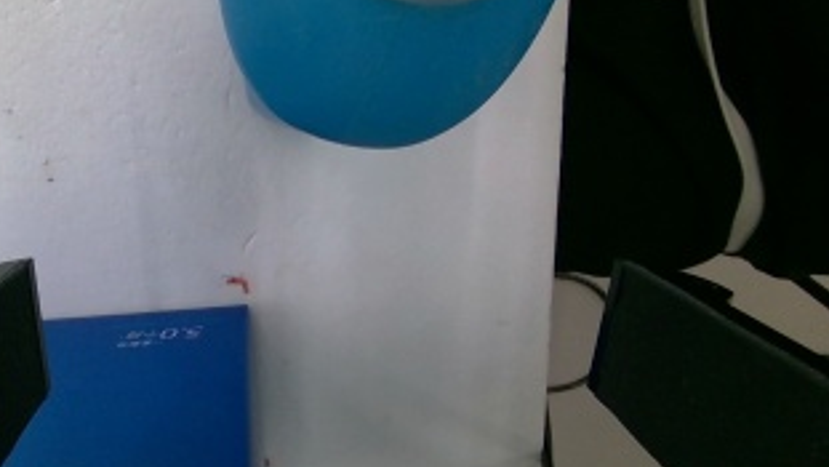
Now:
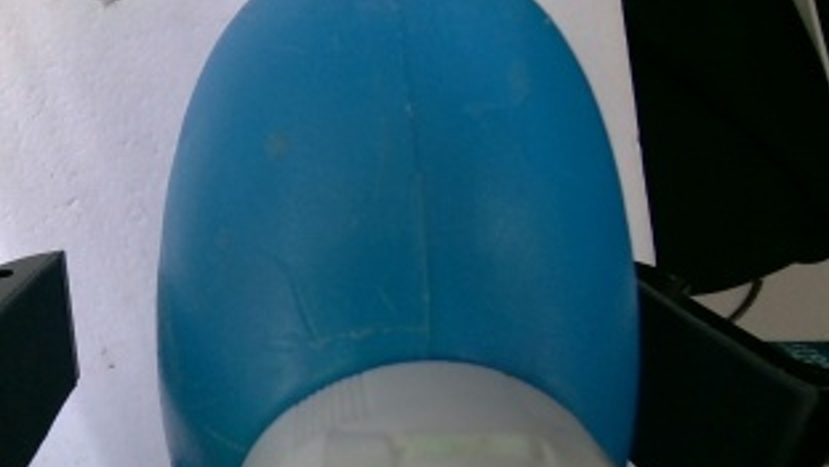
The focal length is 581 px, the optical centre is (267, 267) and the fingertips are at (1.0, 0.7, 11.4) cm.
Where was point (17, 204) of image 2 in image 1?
out of view
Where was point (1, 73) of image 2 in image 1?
out of view
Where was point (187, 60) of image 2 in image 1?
out of view
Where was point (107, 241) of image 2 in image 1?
[80, 47]
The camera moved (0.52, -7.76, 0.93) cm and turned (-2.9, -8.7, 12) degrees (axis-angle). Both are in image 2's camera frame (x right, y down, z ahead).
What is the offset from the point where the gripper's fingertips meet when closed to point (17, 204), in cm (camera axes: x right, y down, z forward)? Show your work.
In image 1: out of view, so can't triangulate
Estimated depth: about 23.1 cm
Right of the camera = (x - centre x) * depth / focal length = (17 - 267) * 23.1 / 581 = -9.9 cm
Down from the camera = (y - centre y) * depth / focal length = (204 - 267) * 23.1 / 581 = -2.5 cm
Offset = (right, down, depth) - fingertips = (-9.9, -2.5, 23.1) - (1.0, 0.7, 11.4) = (-10.9, -3.2, 11.7) cm
Is that point where the fingertips would close? no
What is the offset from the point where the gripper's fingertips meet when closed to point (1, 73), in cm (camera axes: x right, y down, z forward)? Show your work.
In image 1: out of view, so can't triangulate
Estimated depth: about 21.5 cm
Right of the camera = (x - centre x) * depth / focal length = (1 - 267) * 21.5 / 581 = -9.8 cm
Down from the camera = (y - centre y) * depth / focal length = (73 - 267) * 21.5 / 581 = -7.2 cm
Offset = (right, down, depth) - fingertips = (-9.8, -7.2, 21.5) - (1.0, 0.7, 11.4) = (-10.8, -7.9, 10.1) cm
Is that point where the fingertips would close? no
